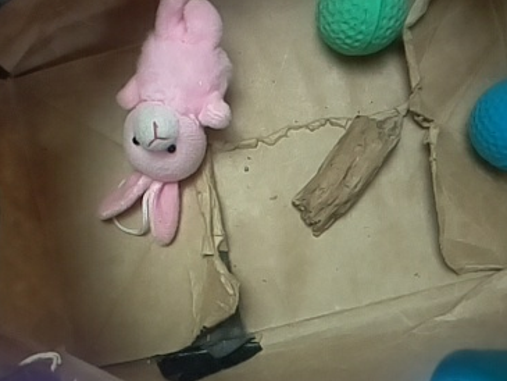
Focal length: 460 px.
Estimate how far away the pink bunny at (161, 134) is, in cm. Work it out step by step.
True size ≈ 9.3 cm
Opposite edges: (128, 207), (216, 13)
Size in pixels = √((216 - 128)² + (207 - 13)²) = 213 px
Distance = focal length · true size / size in pixels = 460 · 9.3 / 213 = 20.1 cm
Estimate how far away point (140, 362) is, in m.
0.23
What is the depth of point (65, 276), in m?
0.23
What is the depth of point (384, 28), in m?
0.19
